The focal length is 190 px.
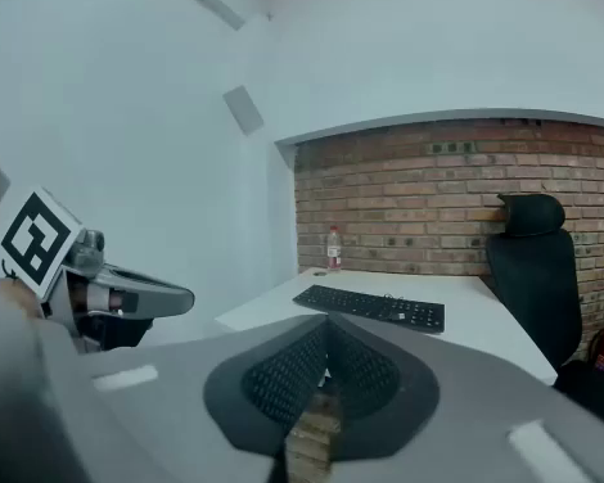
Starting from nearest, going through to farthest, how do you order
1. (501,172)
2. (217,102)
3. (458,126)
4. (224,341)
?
(224,341) < (501,172) < (458,126) < (217,102)

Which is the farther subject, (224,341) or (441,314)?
(441,314)

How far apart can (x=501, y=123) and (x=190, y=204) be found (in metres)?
1.340

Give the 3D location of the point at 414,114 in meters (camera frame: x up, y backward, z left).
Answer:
(0.479, -0.571, -0.417)

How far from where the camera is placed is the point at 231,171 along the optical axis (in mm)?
868

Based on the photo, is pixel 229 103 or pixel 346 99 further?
pixel 229 103

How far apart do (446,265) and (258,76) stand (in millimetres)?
1357

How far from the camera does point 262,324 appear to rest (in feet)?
1.699

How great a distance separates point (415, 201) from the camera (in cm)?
73.3

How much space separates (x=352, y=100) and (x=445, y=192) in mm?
548

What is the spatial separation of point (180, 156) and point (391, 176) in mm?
883

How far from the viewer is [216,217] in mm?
827

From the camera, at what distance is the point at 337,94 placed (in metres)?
0.691

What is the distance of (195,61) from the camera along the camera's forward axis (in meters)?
0.626

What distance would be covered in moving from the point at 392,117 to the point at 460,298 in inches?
27.66

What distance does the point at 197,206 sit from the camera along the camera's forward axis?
75.4 centimetres

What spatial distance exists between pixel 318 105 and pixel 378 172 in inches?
16.14

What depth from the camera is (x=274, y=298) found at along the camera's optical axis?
2.239ft

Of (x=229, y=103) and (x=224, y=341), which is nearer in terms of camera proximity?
(x=224, y=341)

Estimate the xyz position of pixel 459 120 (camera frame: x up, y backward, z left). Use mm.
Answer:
(511, -569, -656)

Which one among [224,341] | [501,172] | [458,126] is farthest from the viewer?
[458,126]

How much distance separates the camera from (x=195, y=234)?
29.83 inches

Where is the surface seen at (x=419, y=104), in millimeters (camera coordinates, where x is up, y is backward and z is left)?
(506, -537, -425)
